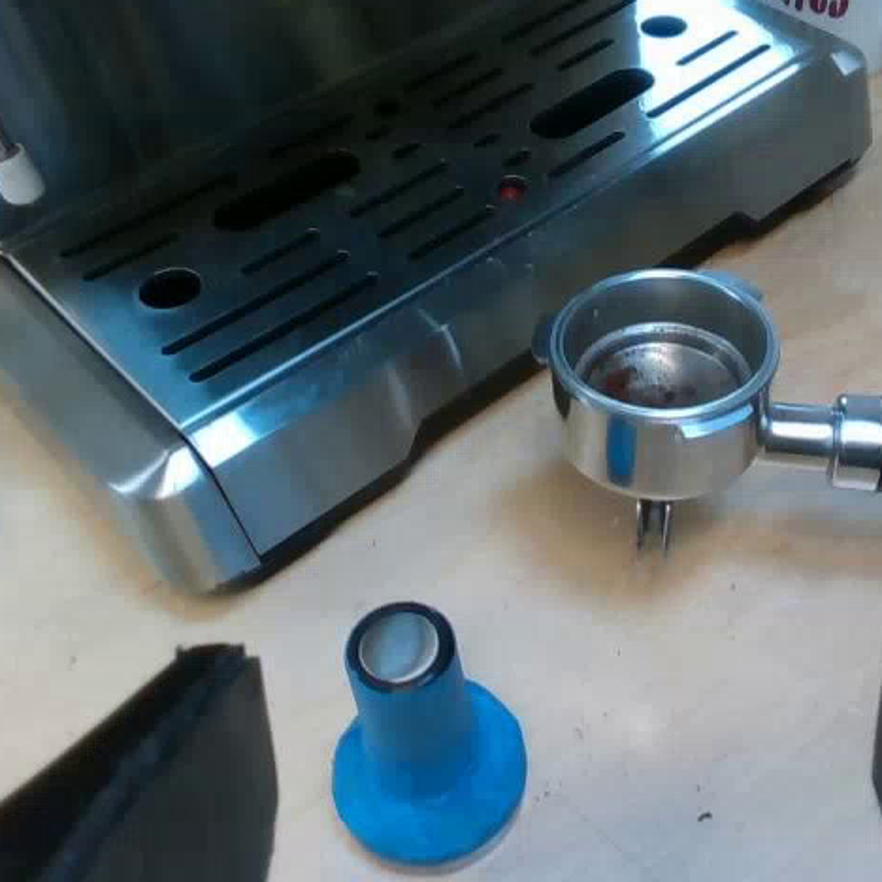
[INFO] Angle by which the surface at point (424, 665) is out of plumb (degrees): 88
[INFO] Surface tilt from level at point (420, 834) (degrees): 31
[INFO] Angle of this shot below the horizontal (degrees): 48
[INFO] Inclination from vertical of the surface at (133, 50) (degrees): 3
